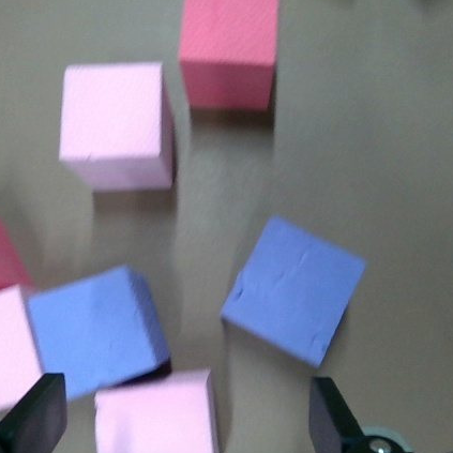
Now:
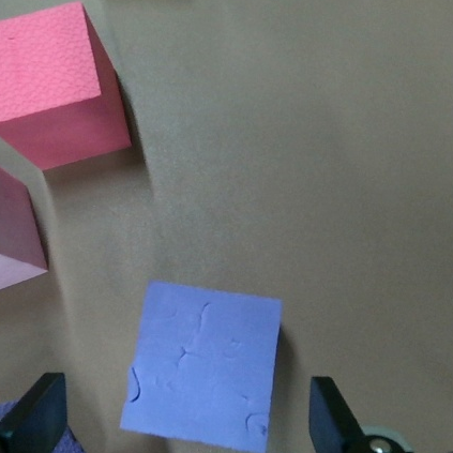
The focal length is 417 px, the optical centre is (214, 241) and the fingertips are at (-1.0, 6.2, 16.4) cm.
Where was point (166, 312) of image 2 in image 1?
[279, 241]
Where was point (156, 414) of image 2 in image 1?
[249, 313]
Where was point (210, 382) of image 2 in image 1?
[295, 303]
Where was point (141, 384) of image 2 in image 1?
[244, 288]
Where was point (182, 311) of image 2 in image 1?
[291, 245]
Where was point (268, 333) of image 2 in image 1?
[349, 282]
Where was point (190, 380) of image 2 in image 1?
[281, 296]
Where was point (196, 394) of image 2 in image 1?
[282, 308]
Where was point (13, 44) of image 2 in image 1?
[215, 2]
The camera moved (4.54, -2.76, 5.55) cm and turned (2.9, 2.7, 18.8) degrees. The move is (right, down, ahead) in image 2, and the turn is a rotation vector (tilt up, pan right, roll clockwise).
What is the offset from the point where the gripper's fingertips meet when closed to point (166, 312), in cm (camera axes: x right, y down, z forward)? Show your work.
Same point in image 1: (279, 241)
Lens distortion: small
Without the rotation = (279, 241) rotated by (-2.9, -2.7, -18.8) degrees = (259, 244)
Shift in x = 259 − 166 = 93 px
Pixels from centre = 259 − 214 = 45 px
Depth = (focal length × move right − pixels from centre × move ahead) / shift = (417 × 4.54 − 45 × 5.55) / 93 = (1893.18 − 249.75) / 93 = 1643.43 / 93 = 17.7 cm
Right of the camera = (x − centre x) × depth / focal length = (166 − 214) × 17.7 / 417 = -2.0 cm
Down from the camera = (y − centre y) × depth / focal length = (312 − 241) × 17.7 / 417 = 3.0 cm
From the fingertips = (right, down, depth) − fingertips = (-2.0, 3.0, 17.7) − (-1.0, 6.2, 16.4) = (-1.0, -3.2, 1.3) cm
Between the fingers? no
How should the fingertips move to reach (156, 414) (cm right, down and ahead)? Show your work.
Same point in image 1: (249, 313)
Lens distortion: small
Without the rotation = (249, 313) rotated by (-2.9, -2.7, -18.8) degrees = (255, 322)
Shift in x = 255 − 156 = 99 px
Pixels from centre = 255 − 214 = 41 px
Depth = (focal length × move right − pixels from centre × move ahead) / shift = (417 × 4.54 − 41 × 5.55) / 99 = (1893.18 − 227.55) / 99 = 1665.63 / 99 = 16.8 cm
Right of the camera = (x − centre x) × depth / focal length = (156 − 214) × 16.8 / 417 = -2.3 cm
Down from the camera = (y − centre y) × depth / focal length = (414 − 241) × 16.8 / 417 = 7.0 cm
From the fingertips = (right, down, depth) − fingertips = (-2.3, 7.0, 16.8) − (-1.0, 6.2, 16.4) = (-1.3, 0.8, 0.4) cm
Between the fingers? yes
